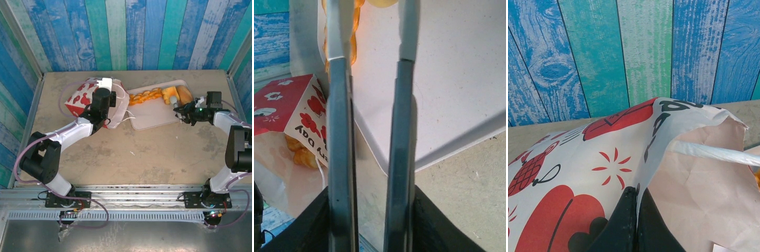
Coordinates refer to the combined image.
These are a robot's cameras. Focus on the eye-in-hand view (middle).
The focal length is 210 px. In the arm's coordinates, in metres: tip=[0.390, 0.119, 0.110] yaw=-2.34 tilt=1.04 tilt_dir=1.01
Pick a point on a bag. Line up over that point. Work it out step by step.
Bag: pixel (269, 105)
Spot straight below the gripper: (492, 129)
Offset right in the picture ≈ -0.312 m
Offset up in the picture ≈ -0.110 m (as if seen from straight overhead; perspective puts the point's pixel above the landing spot)
Picture right, in the arm's axes = (cos(yaw), sin(yaw)) = (cos(-2.34), sin(-2.34)) = (-0.696, -0.718)
Picture up, in the arm's axes = (-sin(yaw), cos(yaw)) = (0.718, -0.696)
Move = offset right * picture right + offset up * picture up = -0.312 * (-0.696, -0.718) + (-0.110) * (0.718, -0.696) = (0.138, 0.301) m
Goal = tip + move = (0.390, 0.119) + (0.138, 0.301) = (0.528, 0.420) m
Length of the move = sqrt(0.138^2 + 0.301^2) = 0.331 m
Lined up to begin with (within 0.02 m)? 0.331 >= 0.02, so no
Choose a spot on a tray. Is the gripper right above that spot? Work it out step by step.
Tray: pixel (463, 69)
Spot straight below the gripper: (492, 129)
Offset right in the picture ≈ -0.038 m
Offset up in the picture ≈ 0.025 m
Picture right, in the arm's axes = (cos(yaw), sin(yaw)) = (cos(-2.34), sin(-2.34)) = (-0.696, -0.718)
Picture up, in the arm's axes = (-sin(yaw), cos(yaw)) = (0.718, -0.696)
Move = offset right * picture right + offset up * picture up = -0.038 * (-0.696, -0.718) + 0.025 * (0.718, -0.696) = (0.044, 0.010) m
Goal = tip + move = (0.390, 0.119) + (0.044, 0.010) = (0.434, 0.129) m
Length of the move = sqrt(0.044^2 + 0.010^2) = 0.045 m
Lined up (within 0.02 m)? 0.045 >= 0.02, so no
